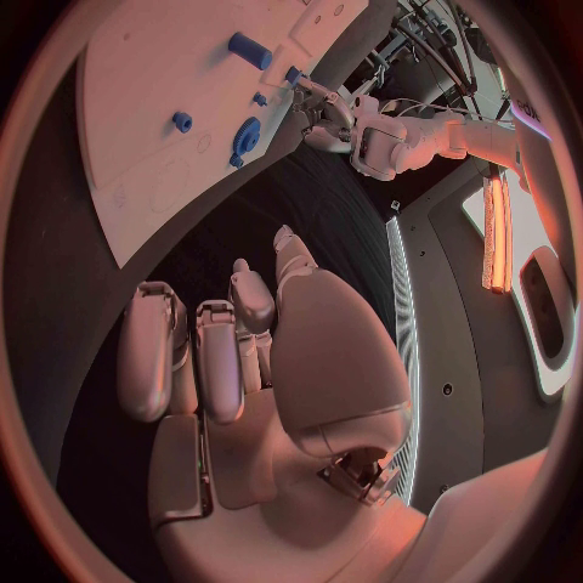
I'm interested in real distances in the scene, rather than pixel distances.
The spot at (170, 163) and the spot at (327, 160) are 2.2 metres apart.
The nearer to the camera, of the spot at (194, 167) and the spot at (417, 194), is the spot at (194, 167).
The real-world distance between the spot at (194, 167) and the spot at (417, 194) is approximately 3.4 metres.
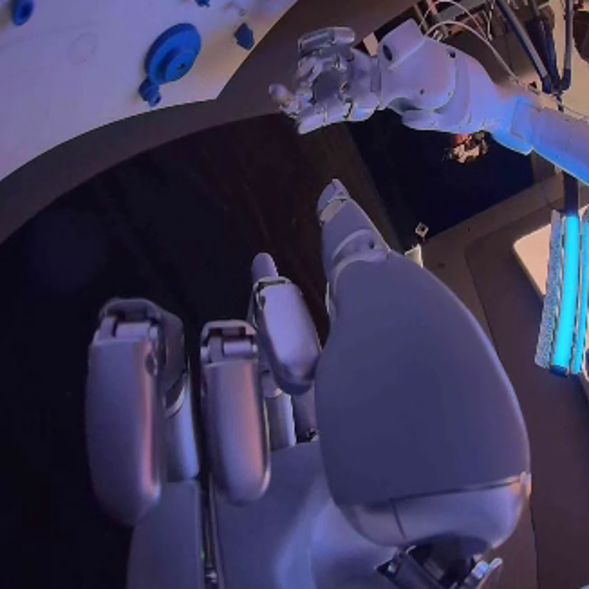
The spot at (439, 232) and the spot at (223, 116) are 3.1 metres apart.
The nearer to the camera, of the spot at (439, 232) and the spot at (147, 91), is the spot at (147, 91).
The real-world distance between the spot at (481, 280) and the spot at (438, 262) is approximately 0.7 metres.
